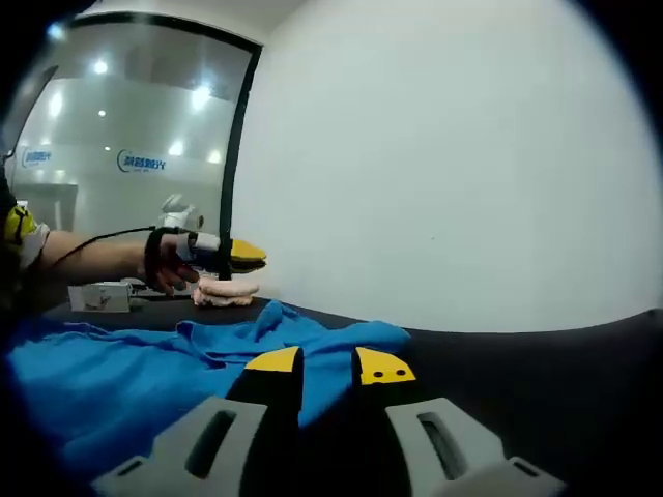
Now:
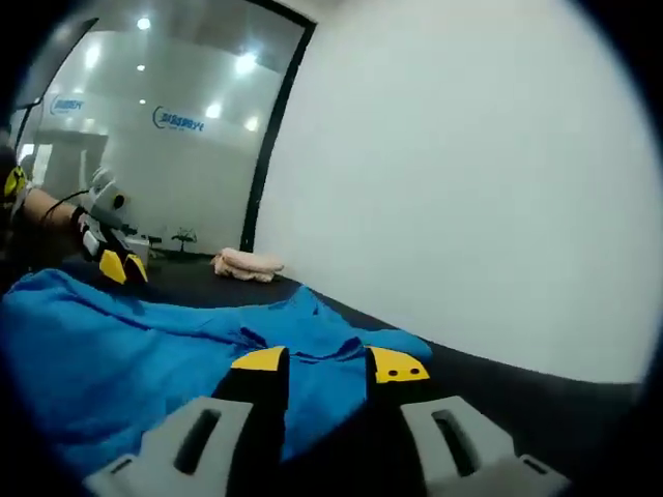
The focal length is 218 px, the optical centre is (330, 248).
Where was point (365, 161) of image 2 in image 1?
[318, 172]
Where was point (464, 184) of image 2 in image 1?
[413, 172]
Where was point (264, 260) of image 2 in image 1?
[241, 284]
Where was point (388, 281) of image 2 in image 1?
[359, 281]
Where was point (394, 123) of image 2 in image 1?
[339, 131]
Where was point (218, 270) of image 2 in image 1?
[197, 301]
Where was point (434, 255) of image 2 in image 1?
[397, 246]
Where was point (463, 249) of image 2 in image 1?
[424, 233]
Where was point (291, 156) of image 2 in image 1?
[252, 182]
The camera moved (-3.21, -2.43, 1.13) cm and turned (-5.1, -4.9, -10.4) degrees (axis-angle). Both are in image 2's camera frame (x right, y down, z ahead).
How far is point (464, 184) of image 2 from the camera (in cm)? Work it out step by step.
Same point in image 1: (413, 172)
Lens distortion: too large to triangulate
Depth by eye ~ 32.9 cm
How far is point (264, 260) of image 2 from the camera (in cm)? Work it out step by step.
Same point in image 1: (241, 284)
Lens distortion: too large to triangulate
Depth by eye ~ 59.3 cm
